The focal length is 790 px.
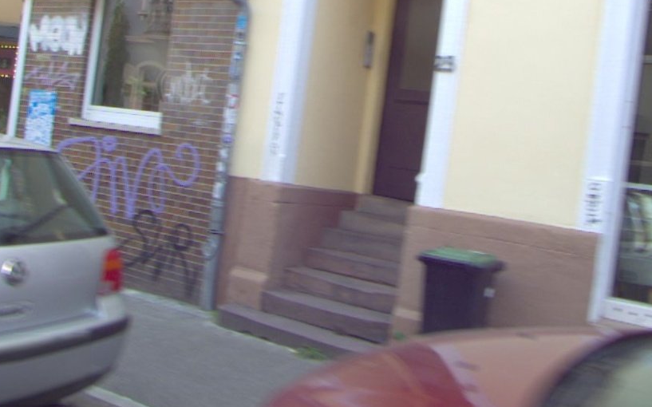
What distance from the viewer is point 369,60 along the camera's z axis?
751 centimetres

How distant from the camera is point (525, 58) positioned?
17.9 feet

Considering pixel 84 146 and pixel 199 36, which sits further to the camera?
pixel 84 146

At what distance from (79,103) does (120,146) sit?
0.77 meters

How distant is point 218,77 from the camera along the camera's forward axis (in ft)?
22.8

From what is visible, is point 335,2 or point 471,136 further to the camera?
point 335,2

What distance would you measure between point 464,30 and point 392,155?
205cm

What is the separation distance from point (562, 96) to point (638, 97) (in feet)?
1.63

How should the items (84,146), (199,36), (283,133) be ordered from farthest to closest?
(84,146) > (199,36) > (283,133)

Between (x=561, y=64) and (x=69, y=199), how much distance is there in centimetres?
334

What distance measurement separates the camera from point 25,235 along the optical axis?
338cm

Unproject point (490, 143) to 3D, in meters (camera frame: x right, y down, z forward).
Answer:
(1.18, -0.42, 5.58)

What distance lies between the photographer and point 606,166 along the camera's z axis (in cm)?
517

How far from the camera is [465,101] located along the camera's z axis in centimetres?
571

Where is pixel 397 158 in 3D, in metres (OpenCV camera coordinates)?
(0.69, -0.42, 7.56)

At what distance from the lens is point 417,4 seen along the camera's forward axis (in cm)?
805

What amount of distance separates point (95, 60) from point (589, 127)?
16.5 ft

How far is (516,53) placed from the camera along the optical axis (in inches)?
216

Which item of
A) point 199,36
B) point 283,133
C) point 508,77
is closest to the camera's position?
point 508,77

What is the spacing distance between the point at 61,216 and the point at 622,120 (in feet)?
11.6

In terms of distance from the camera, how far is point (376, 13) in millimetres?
7482

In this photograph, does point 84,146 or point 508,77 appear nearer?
point 508,77

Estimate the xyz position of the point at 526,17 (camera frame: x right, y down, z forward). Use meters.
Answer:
(1.42, -1.27, 5.48)
